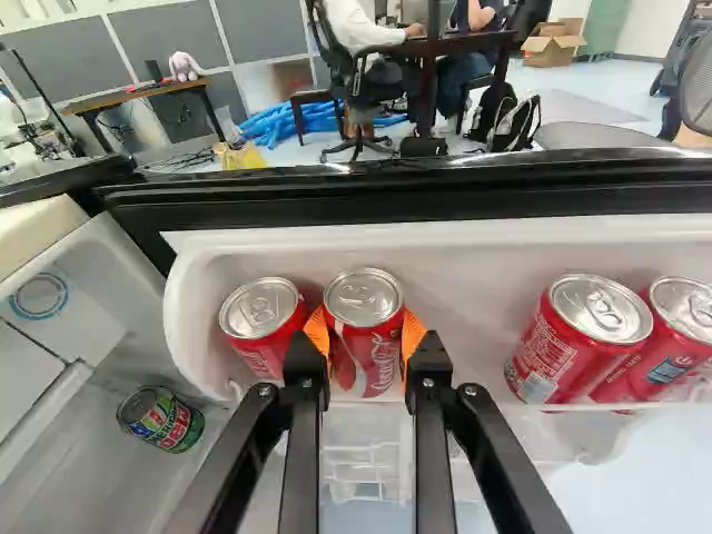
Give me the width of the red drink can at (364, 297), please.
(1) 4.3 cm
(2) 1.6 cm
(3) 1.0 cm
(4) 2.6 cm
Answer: 1
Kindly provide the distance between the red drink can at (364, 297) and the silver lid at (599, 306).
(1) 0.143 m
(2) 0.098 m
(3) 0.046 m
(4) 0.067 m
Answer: 1
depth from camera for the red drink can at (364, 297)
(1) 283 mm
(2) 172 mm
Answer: 2
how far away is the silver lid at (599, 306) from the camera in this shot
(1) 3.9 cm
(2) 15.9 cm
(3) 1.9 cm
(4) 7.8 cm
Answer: 2
